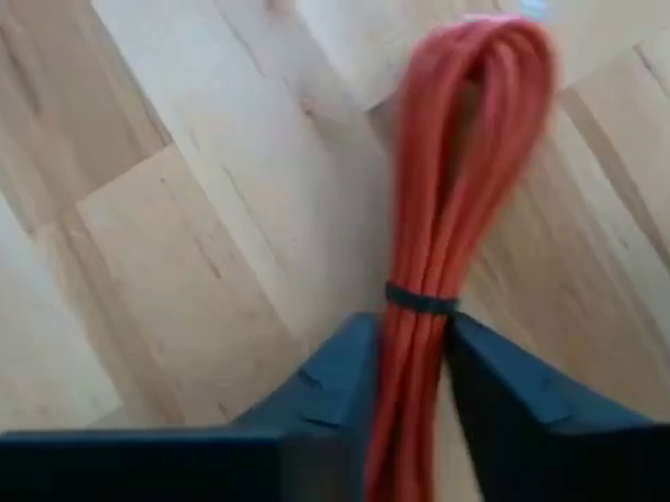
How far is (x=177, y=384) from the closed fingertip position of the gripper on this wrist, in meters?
0.058

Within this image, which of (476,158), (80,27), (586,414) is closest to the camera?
(586,414)

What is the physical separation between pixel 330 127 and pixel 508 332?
0.208ft

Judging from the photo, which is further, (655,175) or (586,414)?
(655,175)

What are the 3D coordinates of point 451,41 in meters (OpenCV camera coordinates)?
(0.025, -0.044, 0.093)

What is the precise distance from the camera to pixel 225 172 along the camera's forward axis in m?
0.108

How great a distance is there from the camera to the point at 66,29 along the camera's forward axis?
0.113 metres

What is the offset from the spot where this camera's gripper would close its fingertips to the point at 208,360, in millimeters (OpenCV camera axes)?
(-49, 7, 0)

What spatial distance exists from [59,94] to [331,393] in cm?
9.9

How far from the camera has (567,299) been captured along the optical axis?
0.101 metres

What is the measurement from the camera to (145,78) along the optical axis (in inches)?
4.36

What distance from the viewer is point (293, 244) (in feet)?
0.350

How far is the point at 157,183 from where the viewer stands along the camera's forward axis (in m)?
0.110

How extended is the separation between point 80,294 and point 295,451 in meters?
0.095

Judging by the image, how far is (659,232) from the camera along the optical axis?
9.9 centimetres

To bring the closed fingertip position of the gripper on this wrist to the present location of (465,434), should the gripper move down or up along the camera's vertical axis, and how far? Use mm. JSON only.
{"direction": "down", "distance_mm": 18}

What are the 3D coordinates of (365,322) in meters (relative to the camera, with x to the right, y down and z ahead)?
(0.007, 0.015, 0.096)

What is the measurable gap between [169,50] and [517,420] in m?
0.108

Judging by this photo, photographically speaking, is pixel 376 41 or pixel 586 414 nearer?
pixel 586 414

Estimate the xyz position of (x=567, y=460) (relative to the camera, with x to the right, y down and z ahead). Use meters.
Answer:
(0.028, 0.025, 0.051)

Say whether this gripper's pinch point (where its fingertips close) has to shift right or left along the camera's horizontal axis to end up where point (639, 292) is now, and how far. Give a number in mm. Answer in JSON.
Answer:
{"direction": "right", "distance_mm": 51}

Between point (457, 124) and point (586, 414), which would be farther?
point (457, 124)

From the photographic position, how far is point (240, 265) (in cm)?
10.8

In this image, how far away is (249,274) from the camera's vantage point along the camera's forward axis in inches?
4.23

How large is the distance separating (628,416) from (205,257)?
0.089 metres

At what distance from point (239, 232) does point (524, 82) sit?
0.071 meters

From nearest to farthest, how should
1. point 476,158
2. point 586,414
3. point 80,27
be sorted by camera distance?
1. point 586,414
2. point 476,158
3. point 80,27
